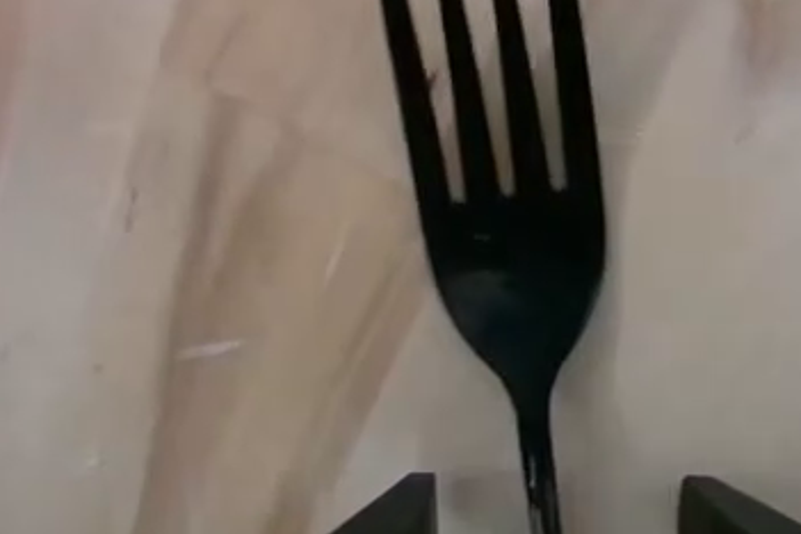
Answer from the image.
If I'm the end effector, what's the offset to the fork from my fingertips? Your fingertips get to the fork if you move the hand 0.007 m to the left, 0.039 m up and 0.001 m back.
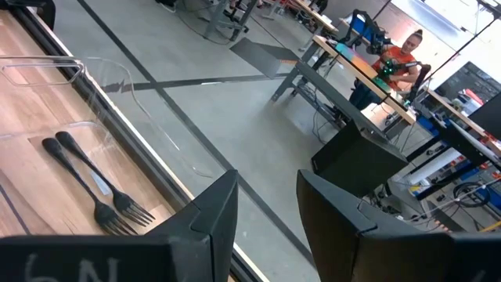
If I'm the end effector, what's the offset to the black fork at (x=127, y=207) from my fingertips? Your fingertips get to the black fork at (x=127, y=207) if you move the hand 0.164 m to the left, 0.139 m down and 0.173 m forward.
